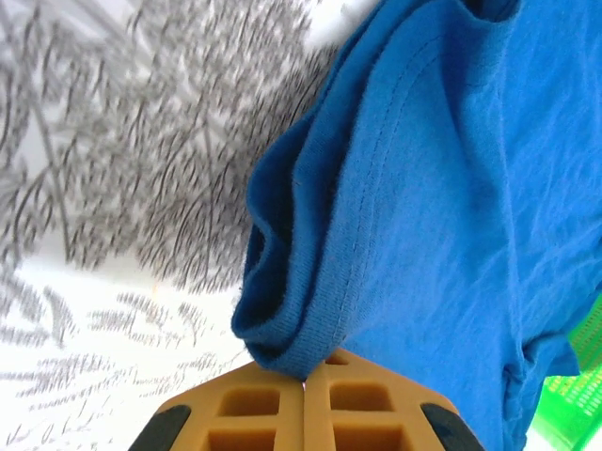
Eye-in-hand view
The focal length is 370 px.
Prompt: Is point (x=18, y=421) more remote from the camera than point (x=74, y=83)?
Response: Yes.

Prompt: How far is point (x=311, y=204) from where the picture was taken?
Response: Around 9.2 cm.

Prompt: depth of point (x=425, y=226)
Response: Around 15.6 cm.

Prompt: i need the depth for point (x=134, y=358)
Response: Around 10.4 cm.

Prompt: the camera and point (x=109, y=188) less than 6 cm apart?
Response: No.

Prompt: quick q: point (x=43, y=367) under 4 cm from the cam?
Response: No.

